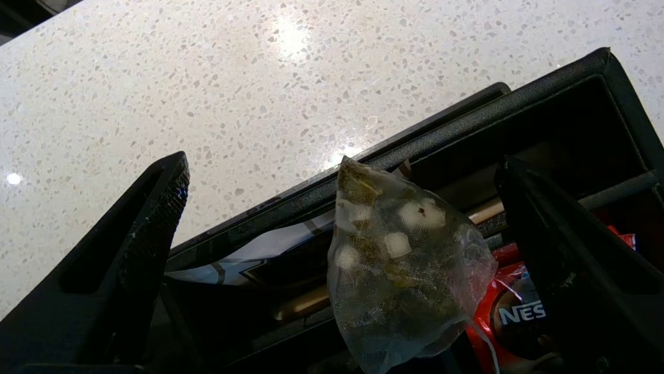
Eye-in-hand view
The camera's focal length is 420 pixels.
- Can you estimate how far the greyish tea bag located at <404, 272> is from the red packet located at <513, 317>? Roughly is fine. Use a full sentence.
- The red packet located at <513, 317> and the greyish tea bag located at <404, 272> are 85 mm apart.
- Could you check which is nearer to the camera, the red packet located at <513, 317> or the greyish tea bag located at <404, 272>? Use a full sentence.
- In this photo, of the red packet located at <513, 317> and the greyish tea bag located at <404, 272>, the one closer to the camera is the greyish tea bag.
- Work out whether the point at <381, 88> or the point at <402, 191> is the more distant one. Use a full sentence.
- Given the point at <381, 88> and the point at <402, 191>, the farther one from the lens is the point at <381, 88>.
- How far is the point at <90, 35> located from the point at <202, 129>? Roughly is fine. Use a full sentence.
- The direct distance between the point at <90, 35> and the point at <202, 129> works out to 105 mm.
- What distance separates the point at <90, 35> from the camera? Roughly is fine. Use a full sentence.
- In this image, the depth of the point at <90, 35> is roughly 263 mm.
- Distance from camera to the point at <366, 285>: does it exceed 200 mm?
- No
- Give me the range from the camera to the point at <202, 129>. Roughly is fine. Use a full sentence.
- The point at <202, 129> is at a depth of 246 mm.
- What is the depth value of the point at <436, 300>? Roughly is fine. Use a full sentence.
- Along the camera's viewing axis, the point at <436, 300> is 106 mm out.
